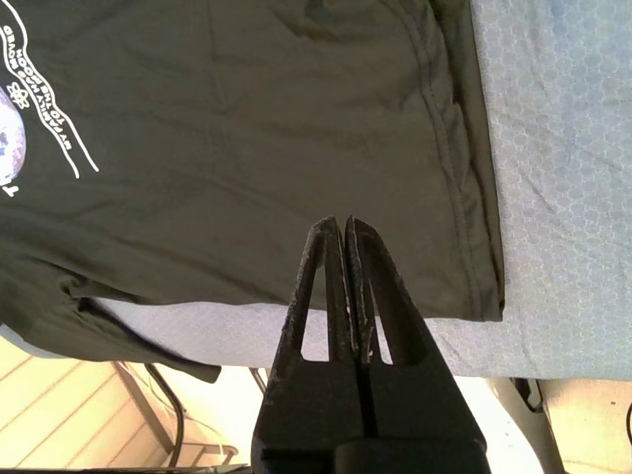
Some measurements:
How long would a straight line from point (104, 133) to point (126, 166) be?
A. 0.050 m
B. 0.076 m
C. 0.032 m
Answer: C
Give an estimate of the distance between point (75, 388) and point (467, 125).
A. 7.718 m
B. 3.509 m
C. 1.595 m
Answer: C
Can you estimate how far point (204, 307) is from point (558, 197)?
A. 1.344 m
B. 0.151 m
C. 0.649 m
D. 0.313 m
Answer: D
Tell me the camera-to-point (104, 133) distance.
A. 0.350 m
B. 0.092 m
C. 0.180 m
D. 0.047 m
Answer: A
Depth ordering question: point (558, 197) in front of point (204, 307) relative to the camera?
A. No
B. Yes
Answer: B
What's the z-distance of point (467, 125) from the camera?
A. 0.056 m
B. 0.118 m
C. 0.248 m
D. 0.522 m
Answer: C
